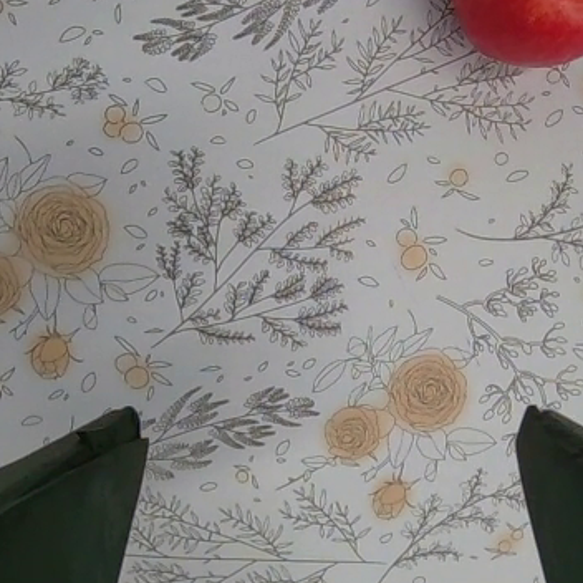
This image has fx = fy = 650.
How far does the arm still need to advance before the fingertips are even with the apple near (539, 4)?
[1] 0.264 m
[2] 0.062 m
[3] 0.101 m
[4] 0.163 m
[4] 0.163 m

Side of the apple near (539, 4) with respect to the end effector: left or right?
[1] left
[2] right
[2] right

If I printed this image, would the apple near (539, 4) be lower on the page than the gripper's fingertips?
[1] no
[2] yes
[1] no

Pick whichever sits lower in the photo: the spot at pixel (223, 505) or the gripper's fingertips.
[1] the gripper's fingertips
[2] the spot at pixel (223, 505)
[2] the spot at pixel (223, 505)

